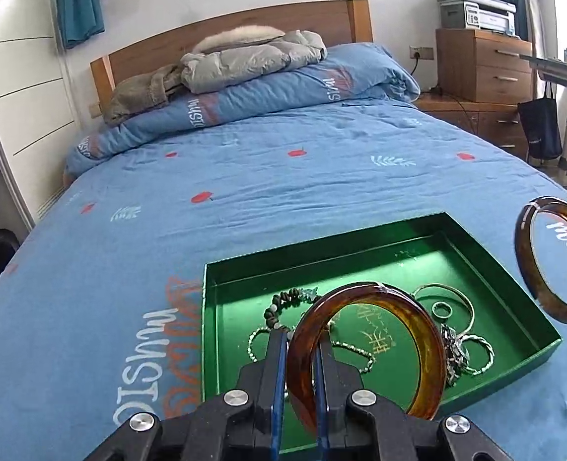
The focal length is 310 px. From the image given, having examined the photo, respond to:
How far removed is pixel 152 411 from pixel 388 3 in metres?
2.000

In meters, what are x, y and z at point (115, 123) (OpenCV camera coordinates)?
(-0.704, -0.459, 1.093)

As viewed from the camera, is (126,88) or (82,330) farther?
(126,88)

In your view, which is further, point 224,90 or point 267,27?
point 267,27

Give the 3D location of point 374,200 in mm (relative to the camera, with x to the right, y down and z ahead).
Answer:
(143, -49, 467)

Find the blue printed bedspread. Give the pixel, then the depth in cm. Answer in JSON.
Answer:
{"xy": [293, 178], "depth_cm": 57.5}

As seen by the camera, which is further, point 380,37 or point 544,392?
point 380,37

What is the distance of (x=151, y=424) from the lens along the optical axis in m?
0.060

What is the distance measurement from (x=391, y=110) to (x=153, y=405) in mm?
1116

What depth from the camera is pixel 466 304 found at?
25.8cm

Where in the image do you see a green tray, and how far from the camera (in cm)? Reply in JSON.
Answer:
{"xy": [238, 277], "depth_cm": 34.5}

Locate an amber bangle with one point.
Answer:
(427,347)

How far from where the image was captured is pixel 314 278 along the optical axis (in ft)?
1.082

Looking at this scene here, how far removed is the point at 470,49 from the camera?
1200 millimetres

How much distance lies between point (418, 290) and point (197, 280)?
259 millimetres

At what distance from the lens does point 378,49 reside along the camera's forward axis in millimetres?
1267

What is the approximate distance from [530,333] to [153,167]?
0.935 meters

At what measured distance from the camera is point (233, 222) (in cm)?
47.0

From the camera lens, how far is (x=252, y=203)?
0.515m

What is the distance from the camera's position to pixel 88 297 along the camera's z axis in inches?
14.79
